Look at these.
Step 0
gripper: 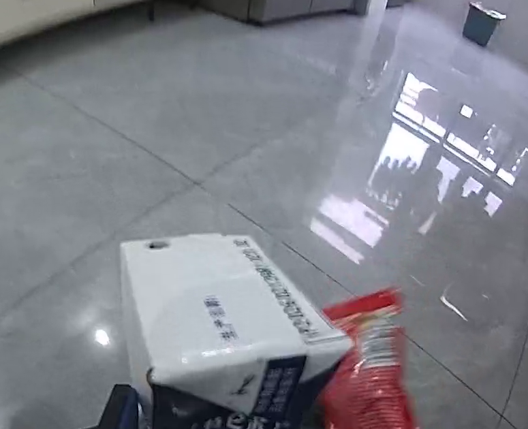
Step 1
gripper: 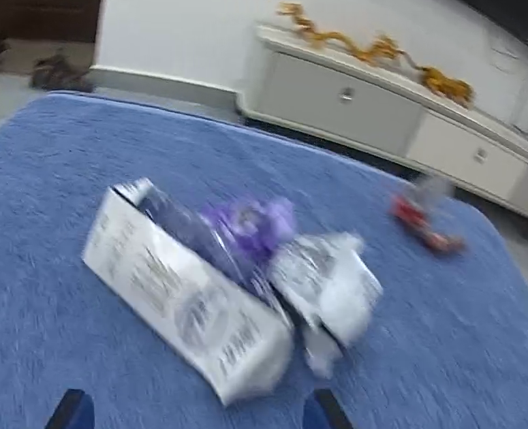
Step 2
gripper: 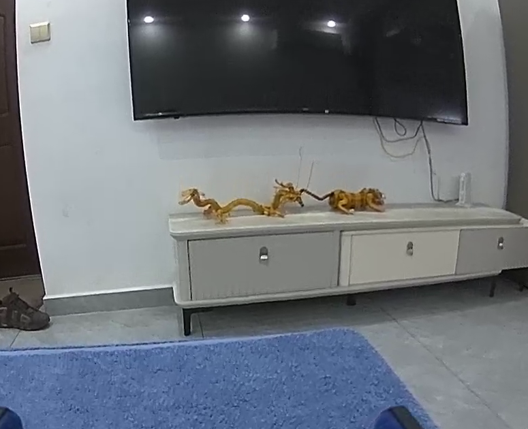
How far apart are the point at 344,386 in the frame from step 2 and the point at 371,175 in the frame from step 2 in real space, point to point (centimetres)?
154.7 centimeters

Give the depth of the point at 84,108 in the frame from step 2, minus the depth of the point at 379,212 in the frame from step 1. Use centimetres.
113.7 centimeters

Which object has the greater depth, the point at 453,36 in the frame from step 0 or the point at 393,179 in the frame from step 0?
the point at 453,36 in the frame from step 0

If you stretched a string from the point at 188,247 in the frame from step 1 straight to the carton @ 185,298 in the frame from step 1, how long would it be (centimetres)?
2.7 centimeters

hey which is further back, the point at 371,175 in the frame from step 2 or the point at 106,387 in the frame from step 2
the point at 371,175 in the frame from step 2

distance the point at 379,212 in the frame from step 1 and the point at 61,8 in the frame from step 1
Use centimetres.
220.6 centimeters

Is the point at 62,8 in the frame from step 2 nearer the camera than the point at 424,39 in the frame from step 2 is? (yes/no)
yes

